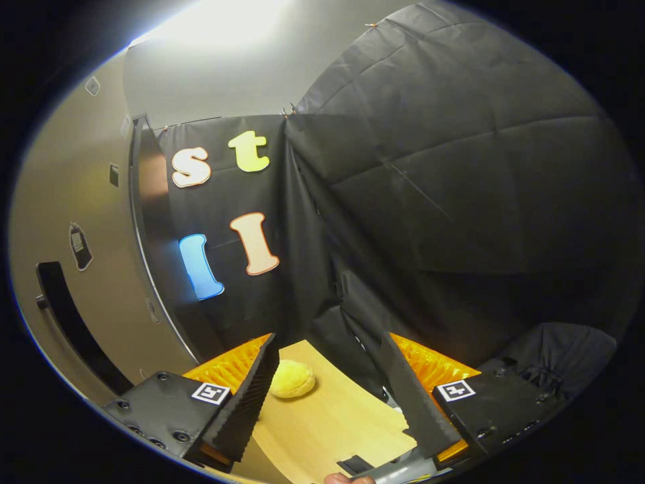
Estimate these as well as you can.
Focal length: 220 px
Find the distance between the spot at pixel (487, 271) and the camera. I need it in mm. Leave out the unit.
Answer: 367
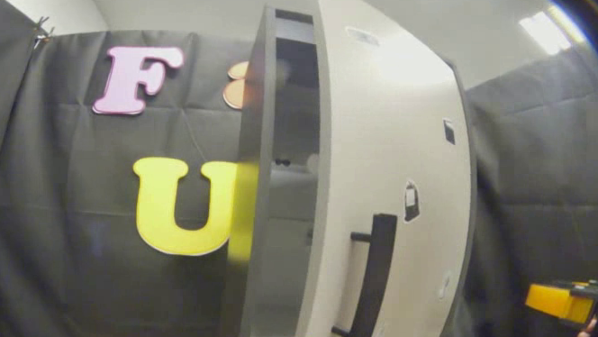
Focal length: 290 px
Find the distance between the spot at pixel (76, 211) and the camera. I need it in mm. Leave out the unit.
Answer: 634
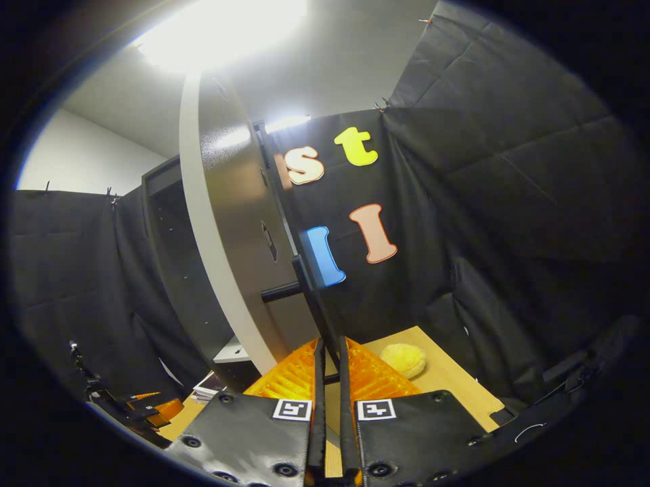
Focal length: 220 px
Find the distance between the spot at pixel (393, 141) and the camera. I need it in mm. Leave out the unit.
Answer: 1012
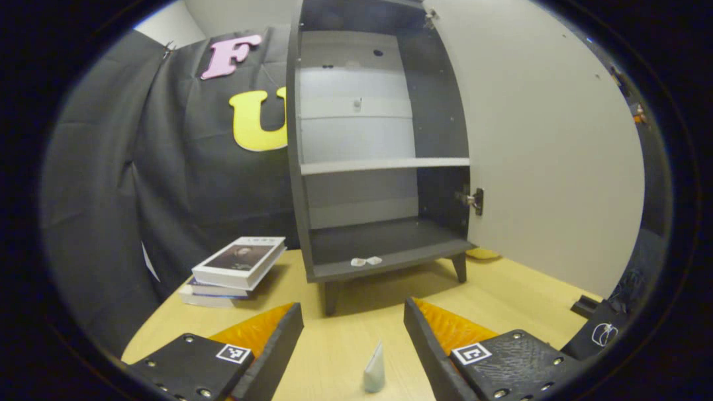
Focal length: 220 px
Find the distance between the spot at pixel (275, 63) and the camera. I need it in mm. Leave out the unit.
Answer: 676
